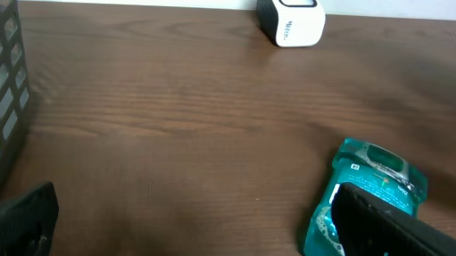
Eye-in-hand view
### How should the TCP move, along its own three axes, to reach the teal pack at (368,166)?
15.4 centimetres right, 9.4 centimetres down and 12.9 centimetres forward

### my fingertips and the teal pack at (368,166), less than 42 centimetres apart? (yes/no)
yes

